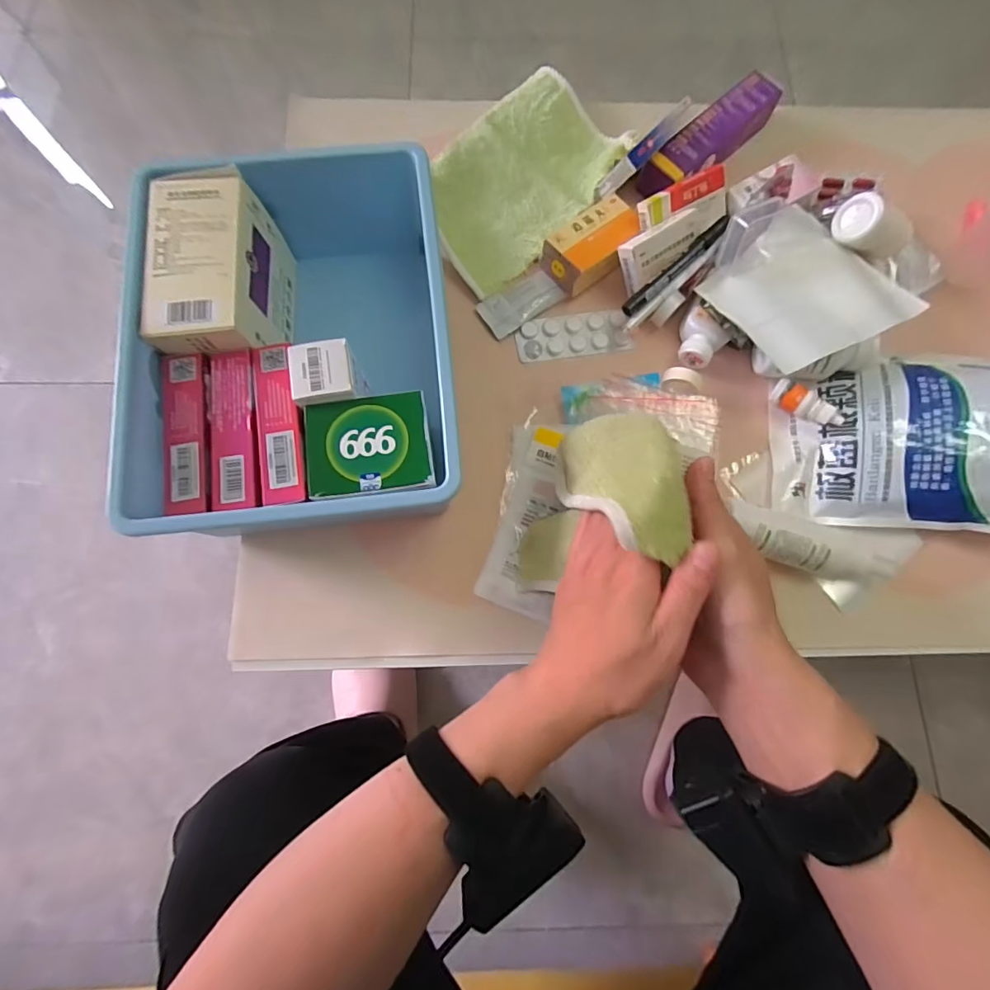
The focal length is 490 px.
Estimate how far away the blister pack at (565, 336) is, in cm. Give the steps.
Edge pixels: (516, 349), (631, 334)
True size: about 11.5 cm
Apparent size = sqrt((631 - 516)^2 + (349 - 334)^2) = 116 px
Distance from the camera = focal length * true size / apparent size = 490 * 11.5 / 116 = 48.6 cm
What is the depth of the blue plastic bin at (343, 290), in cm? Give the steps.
Edge pixels: (282, 156), (282, 529)
True size: about 32.0 cm
Apparent size = 529 - 156 = 373 px
Distance from the camera = focal length * true size / apparent size = 490 * 32.0 / 373 = 42.0 cm
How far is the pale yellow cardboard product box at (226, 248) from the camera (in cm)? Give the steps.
Edge pixels: (217, 168), (217, 353)
True size: about 15.7 cm
Apparent size = 353 - 168 = 185 px
Distance from the camera = focal length * true size / apparent size = 490 * 15.7 / 185 = 41.6 cm
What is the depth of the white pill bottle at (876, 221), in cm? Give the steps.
Edge pixels: (840, 205), (899, 254)
True size: about 7.2 cm
Apparent size = sqrt((899 - 840)^2 + (254 - 205)^2) = 77 px
Distance from the camera = focal length * true size / apparent size = 490 * 7.2 / 77 = 45.8 cm
